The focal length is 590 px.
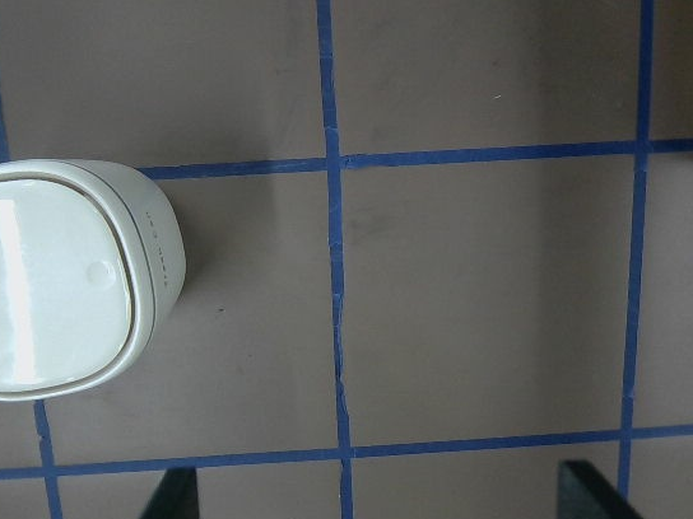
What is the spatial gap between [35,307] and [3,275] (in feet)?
0.076

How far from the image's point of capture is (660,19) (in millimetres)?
437

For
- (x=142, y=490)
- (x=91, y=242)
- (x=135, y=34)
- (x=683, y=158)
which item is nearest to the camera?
(x=91, y=242)

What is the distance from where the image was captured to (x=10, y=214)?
0.303 metres

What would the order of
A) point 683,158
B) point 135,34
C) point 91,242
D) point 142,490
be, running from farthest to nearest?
point 142,490 → point 683,158 → point 135,34 → point 91,242

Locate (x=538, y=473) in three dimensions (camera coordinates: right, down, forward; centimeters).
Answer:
(16.4, 18.4, 50.6)

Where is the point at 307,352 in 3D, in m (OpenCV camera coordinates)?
(-0.031, 0.075, 0.473)

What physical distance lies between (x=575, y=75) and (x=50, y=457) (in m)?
0.513

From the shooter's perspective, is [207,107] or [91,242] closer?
[91,242]

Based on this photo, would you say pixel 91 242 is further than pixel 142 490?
No

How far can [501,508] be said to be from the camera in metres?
0.511

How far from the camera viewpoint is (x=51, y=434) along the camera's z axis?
475mm

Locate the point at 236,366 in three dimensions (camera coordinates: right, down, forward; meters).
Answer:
(-0.089, 0.087, 0.472)

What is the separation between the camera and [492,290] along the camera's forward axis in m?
0.471

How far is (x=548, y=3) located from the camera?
0.430m

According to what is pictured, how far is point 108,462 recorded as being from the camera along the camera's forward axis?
0.482m

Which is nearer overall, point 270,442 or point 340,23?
point 340,23

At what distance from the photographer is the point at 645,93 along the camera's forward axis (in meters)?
0.447

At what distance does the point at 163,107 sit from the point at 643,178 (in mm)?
368

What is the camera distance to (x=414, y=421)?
1.609ft

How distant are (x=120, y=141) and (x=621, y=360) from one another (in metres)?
0.432

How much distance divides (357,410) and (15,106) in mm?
348

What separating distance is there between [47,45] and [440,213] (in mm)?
311
